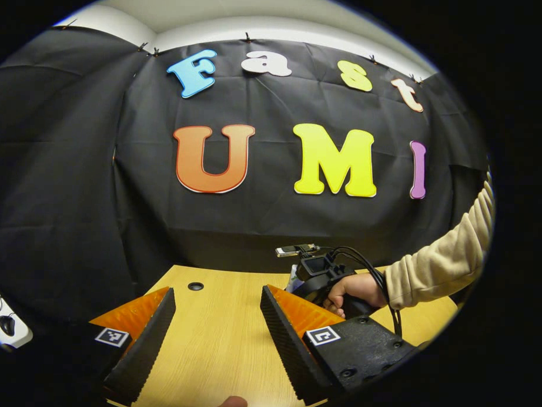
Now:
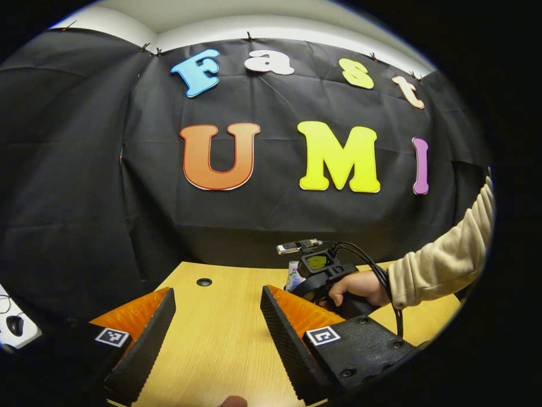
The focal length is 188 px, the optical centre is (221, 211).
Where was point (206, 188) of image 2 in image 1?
[199, 190]
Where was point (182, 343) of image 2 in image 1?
[172, 349]
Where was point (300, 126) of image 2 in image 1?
[296, 128]
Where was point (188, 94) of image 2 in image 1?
[184, 95]
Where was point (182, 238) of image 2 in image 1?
[173, 242]
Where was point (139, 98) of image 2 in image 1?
[133, 98]
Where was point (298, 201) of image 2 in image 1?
[293, 205]
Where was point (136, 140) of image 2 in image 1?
[129, 141]
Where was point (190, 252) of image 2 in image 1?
[181, 255]
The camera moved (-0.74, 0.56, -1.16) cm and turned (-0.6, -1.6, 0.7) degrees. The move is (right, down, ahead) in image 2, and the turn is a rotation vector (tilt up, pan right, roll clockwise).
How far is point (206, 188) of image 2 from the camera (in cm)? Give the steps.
In image 1: (199, 190)
Lens distortion: small
Without the rotation = (199, 190) rotated by (0.6, 1.6, -0.7) degrees = (204, 188)
Shift in x = 204 − 206 = -2 px, too small to triangulate
Depth ≈ 67.2 cm
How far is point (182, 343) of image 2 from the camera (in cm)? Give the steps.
In image 1: (172, 349)
Lens distortion: too large to triangulate
Depth ≈ 27.7 cm
